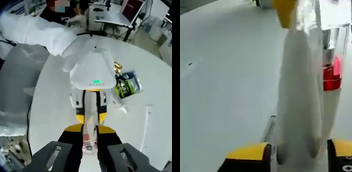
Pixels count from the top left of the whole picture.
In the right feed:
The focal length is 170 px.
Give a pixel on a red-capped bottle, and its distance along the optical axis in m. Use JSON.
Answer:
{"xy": [332, 80], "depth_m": 0.110}

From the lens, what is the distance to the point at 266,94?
0.29 meters

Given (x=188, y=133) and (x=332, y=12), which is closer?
(x=188, y=133)

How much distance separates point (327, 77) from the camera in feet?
0.36

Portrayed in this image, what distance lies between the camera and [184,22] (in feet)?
2.49

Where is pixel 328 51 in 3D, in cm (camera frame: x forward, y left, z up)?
(10.7, -4.1, 2.2)

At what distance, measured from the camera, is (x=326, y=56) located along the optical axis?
10.8 centimetres

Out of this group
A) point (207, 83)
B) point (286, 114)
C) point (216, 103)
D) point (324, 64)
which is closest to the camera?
point (286, 114)

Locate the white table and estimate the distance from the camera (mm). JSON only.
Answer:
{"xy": [197, 103], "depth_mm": 290}

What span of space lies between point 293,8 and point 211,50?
43.8cm

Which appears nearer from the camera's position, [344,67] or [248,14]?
[344,67]

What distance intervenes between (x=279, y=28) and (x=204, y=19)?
40.9 centimetres

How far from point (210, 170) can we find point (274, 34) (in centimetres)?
42.5

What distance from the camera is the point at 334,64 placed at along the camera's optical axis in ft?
0.37

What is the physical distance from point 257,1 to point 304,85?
836 mm

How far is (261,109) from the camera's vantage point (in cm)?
26.7

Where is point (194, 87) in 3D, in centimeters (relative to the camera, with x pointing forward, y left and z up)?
(32.7, 14.5, -0.7)

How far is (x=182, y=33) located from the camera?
605 mm

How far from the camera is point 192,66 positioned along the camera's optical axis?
0.39m
